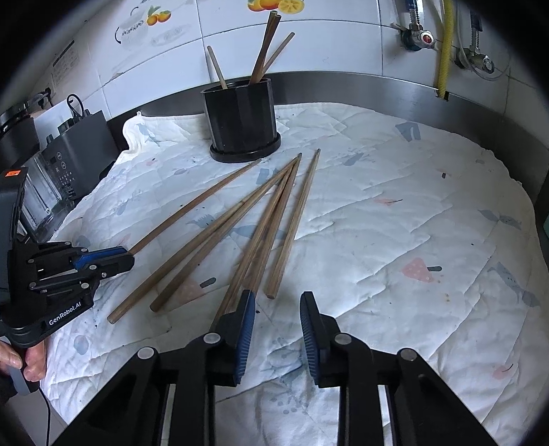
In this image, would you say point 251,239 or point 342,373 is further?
point 251,239

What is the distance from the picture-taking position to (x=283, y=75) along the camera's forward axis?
329mm

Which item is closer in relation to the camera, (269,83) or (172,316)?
(172,316)

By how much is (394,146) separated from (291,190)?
8.11 inches

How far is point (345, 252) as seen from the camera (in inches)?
6.58

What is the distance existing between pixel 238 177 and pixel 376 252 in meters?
0.187

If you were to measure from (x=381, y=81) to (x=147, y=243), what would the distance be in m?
0.426

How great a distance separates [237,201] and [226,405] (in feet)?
0.631

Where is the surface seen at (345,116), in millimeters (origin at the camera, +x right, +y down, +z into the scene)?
(121, -187, 336)

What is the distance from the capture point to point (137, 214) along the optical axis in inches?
9.63

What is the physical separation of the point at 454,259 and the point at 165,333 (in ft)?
0.798

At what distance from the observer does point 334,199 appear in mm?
220

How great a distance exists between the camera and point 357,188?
9.10 inches

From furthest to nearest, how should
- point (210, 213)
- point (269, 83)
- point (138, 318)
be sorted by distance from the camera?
point (269, 83) → point (210, 213) → point (138, 318)

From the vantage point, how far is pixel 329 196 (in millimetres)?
224

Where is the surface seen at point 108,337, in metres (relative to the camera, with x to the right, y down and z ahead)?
(-0.138, 0.091, 0.125)

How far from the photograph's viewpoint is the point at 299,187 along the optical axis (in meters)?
0.243

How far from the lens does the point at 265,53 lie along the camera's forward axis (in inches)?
7.73

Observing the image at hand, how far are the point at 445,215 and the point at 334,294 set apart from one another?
6.35 inches

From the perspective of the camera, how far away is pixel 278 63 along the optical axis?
1.085 feet

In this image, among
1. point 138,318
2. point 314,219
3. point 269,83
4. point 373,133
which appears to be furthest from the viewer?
point 373,133

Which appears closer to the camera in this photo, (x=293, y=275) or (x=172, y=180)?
(x=293, y=275)

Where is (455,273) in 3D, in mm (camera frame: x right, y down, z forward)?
(151, 39, 133)
